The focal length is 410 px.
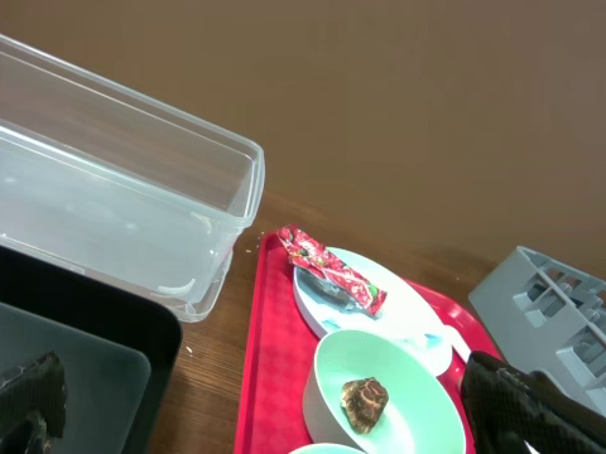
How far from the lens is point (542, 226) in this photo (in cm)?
65.3

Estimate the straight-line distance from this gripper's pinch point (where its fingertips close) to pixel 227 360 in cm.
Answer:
23.5

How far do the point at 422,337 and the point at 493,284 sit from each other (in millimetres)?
189

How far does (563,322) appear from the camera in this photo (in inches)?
18.23

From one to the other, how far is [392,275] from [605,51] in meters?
0.385

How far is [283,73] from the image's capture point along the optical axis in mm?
534

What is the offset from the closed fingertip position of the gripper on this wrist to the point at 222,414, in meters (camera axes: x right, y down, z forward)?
(-0.045, 0.094, 0.179)

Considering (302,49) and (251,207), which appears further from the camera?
(302,49)

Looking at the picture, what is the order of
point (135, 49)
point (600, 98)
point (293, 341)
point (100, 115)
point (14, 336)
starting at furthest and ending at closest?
point (600, 98), point (135, 49), point (100, 115), point (293, 341), point (14, 336)

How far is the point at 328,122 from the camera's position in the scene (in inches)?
22.29

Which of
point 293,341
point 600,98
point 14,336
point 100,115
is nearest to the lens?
point 14,336

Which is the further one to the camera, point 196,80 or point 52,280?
point 196,80

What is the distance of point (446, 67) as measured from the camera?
0.539 metres

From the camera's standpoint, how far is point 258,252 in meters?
0.457

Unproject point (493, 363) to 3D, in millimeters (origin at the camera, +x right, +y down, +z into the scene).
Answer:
(39, 29, 89)

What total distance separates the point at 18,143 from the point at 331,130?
15.73 inches

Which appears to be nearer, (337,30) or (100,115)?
(100,115)

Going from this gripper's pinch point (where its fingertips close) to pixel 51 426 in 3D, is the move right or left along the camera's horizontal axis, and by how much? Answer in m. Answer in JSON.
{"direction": "left", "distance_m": 0.046}

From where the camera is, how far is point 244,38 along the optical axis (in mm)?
511

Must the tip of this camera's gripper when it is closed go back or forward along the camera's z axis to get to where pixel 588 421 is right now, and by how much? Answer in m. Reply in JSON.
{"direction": "back", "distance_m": 0.028}

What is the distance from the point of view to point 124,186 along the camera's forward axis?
26.5 centimetres

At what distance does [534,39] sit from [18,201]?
0.590 meters

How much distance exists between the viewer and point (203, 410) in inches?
10.58

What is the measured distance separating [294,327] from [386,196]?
0.308 meters

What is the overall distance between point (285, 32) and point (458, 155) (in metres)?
0.292

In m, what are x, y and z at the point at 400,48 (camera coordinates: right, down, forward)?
(0.122, -0.224, 0.526)

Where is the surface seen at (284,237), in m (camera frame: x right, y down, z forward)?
(-0.021, 0.011, 0.441)
